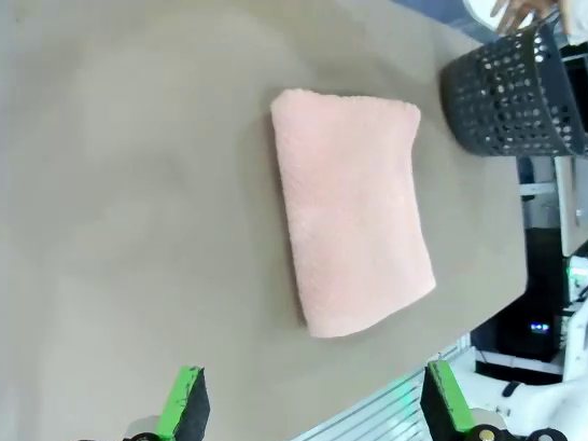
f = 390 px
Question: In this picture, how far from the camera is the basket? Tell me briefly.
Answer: 50.7 centimeters from the camera.

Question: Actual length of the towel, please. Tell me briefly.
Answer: Somewhere around 24.5 centimeters.

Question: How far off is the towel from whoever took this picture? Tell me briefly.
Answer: It's about 41.2 centimeters away.

